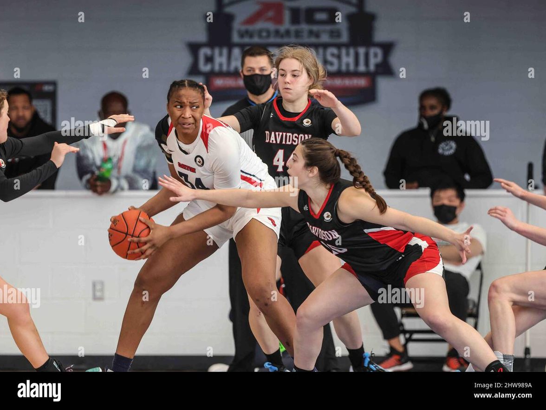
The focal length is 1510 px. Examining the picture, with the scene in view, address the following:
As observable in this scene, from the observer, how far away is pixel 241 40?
1691 centimetres

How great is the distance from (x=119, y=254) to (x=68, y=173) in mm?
9098

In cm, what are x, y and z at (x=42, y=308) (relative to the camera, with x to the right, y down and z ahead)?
(-186, 84, 1224)

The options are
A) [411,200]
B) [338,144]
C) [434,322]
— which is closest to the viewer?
[434,322]

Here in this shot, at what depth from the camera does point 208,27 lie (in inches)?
671

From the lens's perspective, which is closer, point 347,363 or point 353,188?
point 353,188

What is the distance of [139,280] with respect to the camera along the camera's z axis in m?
8.49

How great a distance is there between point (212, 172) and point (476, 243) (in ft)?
12.7

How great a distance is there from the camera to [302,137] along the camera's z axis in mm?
9258

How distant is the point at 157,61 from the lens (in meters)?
17.3

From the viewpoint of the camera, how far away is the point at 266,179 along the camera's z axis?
9.09m

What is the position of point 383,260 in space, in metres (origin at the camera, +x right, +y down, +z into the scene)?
(0.59, 0.29, 8.02)

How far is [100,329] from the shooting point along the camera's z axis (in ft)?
40.1

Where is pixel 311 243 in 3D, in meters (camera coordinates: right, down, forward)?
(0.24, 0.24, 9.44)

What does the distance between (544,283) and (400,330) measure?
3595 millimetres

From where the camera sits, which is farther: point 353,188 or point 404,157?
point 404,157

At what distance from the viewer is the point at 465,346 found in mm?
7538

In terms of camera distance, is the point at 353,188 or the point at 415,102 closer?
the point at 353,188

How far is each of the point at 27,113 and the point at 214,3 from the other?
388 cm

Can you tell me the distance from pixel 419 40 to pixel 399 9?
42 centimetres

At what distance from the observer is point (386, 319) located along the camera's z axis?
11632mm

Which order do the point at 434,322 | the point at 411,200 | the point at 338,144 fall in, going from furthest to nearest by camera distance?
the point at 338,144, the point at 411,200, the point at 434,322

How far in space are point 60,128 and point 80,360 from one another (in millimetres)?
5353
